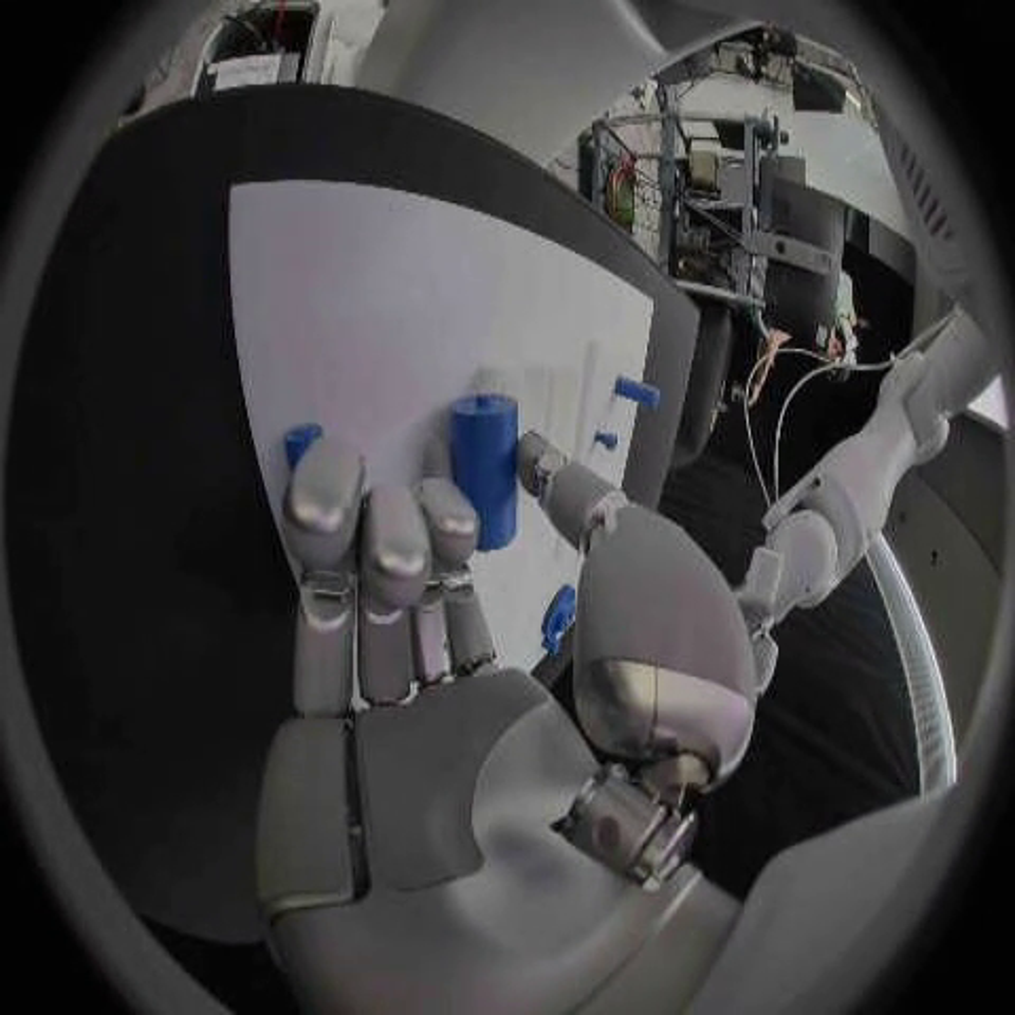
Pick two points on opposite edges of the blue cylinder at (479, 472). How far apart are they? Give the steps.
True span ≈ 3.1 cm
Edges: (453, 472), (514, 472)
Span in the image = 514 - 453 = 61 px
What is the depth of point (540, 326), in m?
0.16
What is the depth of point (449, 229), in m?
0.10
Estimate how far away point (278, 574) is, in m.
0.10
